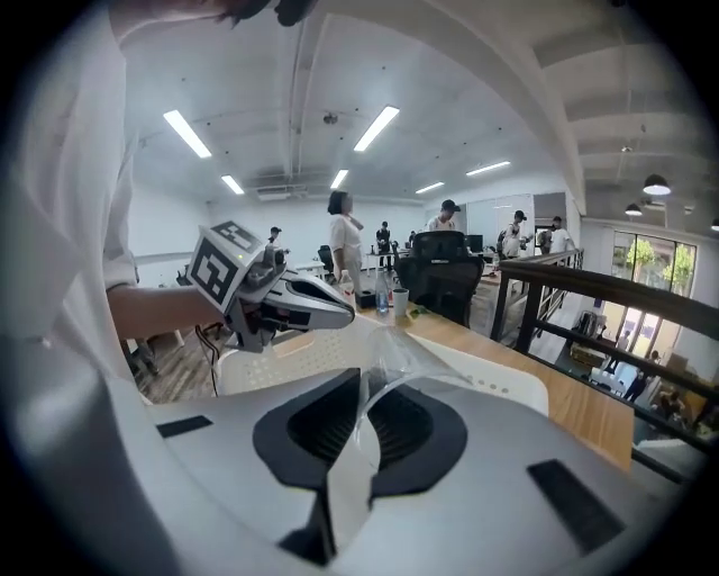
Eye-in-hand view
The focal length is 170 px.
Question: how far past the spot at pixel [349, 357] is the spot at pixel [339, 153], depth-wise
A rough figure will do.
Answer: 320 centimeters

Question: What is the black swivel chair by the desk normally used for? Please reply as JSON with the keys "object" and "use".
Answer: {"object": "office chair", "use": "sitting at a desk"}

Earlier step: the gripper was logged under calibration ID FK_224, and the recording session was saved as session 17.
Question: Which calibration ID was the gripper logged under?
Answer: FK_224

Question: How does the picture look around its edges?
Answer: The edges are curved by a fisheye lens and fade to black in the corners.

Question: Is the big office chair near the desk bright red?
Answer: No, it's black.

